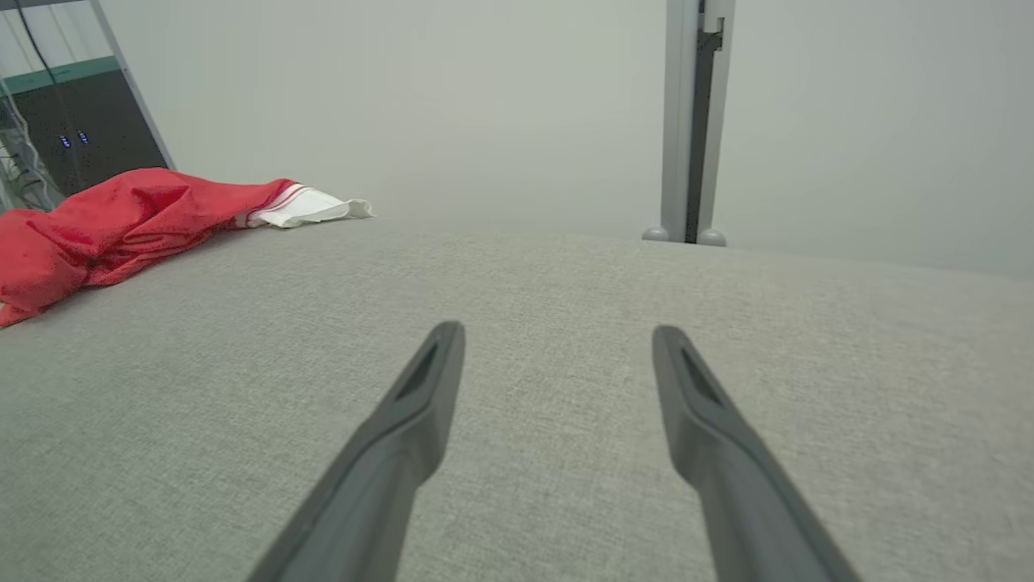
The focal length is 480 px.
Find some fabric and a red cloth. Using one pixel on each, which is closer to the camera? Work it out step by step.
Fabric: pixel (151, 414), depth: about 25.2 cm
Red cloth: pixel (147, 213), depth: about 42.2 cm
Compare the depths: 25.2 < 42.2
Answer: fabric
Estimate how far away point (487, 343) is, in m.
0.28
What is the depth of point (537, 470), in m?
0.20
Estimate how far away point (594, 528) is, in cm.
17.7
